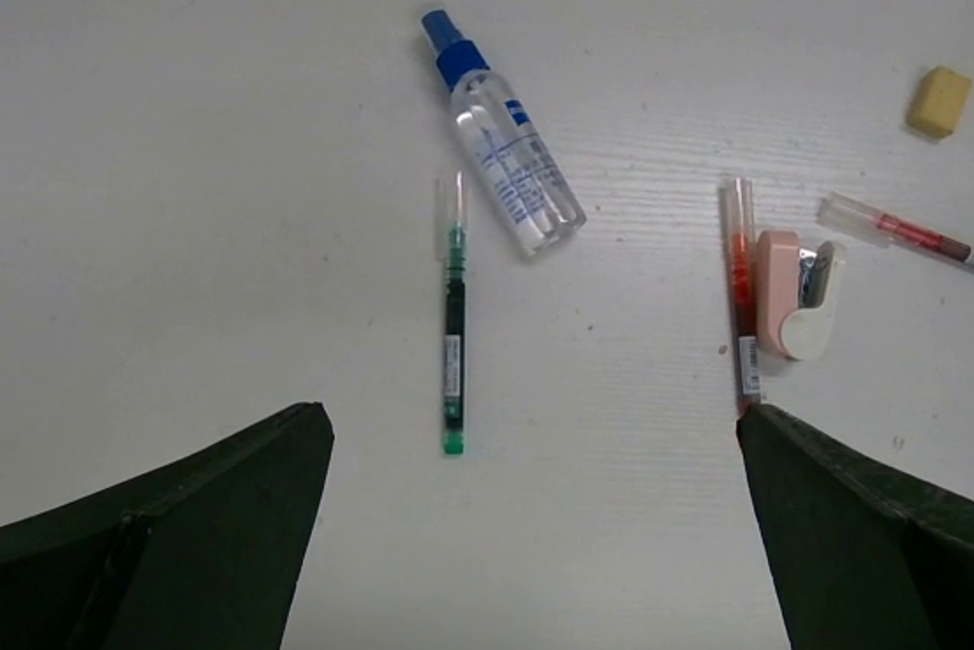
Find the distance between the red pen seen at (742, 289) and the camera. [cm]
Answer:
35.4
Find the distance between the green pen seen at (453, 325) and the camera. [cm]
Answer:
33.7
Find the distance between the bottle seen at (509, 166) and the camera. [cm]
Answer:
32.8
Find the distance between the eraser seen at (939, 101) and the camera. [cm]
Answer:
36.8
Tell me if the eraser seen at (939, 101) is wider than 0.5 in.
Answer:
Yes.
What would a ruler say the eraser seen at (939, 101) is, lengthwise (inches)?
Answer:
1.5
